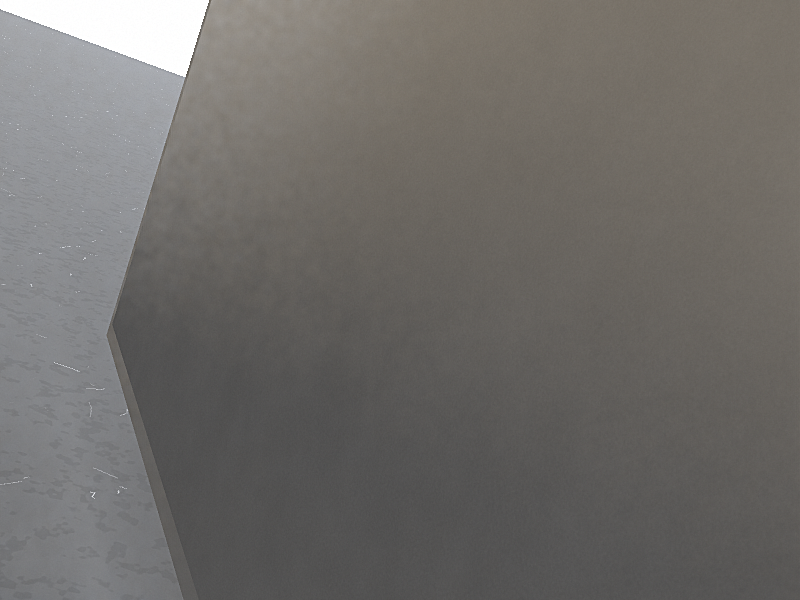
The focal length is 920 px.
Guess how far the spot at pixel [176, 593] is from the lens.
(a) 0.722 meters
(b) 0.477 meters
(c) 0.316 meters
b
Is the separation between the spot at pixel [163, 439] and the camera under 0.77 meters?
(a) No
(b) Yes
b
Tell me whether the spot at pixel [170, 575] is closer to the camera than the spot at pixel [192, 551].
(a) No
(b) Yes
a
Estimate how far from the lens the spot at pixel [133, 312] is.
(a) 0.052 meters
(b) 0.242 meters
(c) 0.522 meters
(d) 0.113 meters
c
